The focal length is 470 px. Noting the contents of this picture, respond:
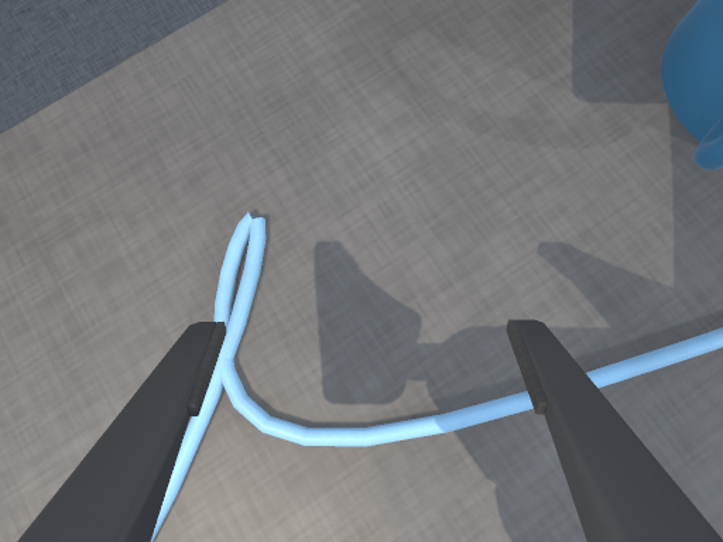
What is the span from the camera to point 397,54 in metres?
0.22

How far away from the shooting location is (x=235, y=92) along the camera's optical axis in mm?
224

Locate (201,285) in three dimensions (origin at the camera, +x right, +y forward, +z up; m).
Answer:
(-0.070, 0.205, -0.006)

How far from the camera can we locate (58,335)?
8.02 inches

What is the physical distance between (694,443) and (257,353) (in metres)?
0.18

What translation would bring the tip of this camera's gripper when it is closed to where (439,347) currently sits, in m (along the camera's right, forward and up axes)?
(0.031, 0.066, -0.017)

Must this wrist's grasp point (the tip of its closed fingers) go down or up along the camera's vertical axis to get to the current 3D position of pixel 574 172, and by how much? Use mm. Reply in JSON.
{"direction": "up", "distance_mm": 58}

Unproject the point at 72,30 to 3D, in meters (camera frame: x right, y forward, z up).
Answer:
(-0.640, 1.047, 0.534)

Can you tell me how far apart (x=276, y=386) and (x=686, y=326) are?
0.555 ft

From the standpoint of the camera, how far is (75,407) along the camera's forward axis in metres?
0.20

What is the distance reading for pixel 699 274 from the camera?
0.20 m

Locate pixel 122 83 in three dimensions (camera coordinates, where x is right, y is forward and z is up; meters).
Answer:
(-0.116, 0.228, 0.090)

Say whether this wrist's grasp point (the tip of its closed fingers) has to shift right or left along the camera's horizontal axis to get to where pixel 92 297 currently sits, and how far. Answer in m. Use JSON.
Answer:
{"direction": "left", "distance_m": 0.119}

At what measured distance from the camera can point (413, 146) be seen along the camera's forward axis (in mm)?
214

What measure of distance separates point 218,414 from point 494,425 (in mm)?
112

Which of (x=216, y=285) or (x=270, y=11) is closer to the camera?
(x=216, y=285)

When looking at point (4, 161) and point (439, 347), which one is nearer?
point (439, 347)

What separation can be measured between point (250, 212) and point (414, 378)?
10.2 cm

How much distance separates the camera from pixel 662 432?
0.18 m

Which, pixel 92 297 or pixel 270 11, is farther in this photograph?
pixel 270 11

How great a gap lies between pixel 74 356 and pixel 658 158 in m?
0.27

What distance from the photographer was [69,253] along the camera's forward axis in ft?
0.69

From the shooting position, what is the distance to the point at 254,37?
230 millimetres

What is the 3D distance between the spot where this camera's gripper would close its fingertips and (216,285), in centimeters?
10.0

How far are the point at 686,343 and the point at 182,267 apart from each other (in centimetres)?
20.9
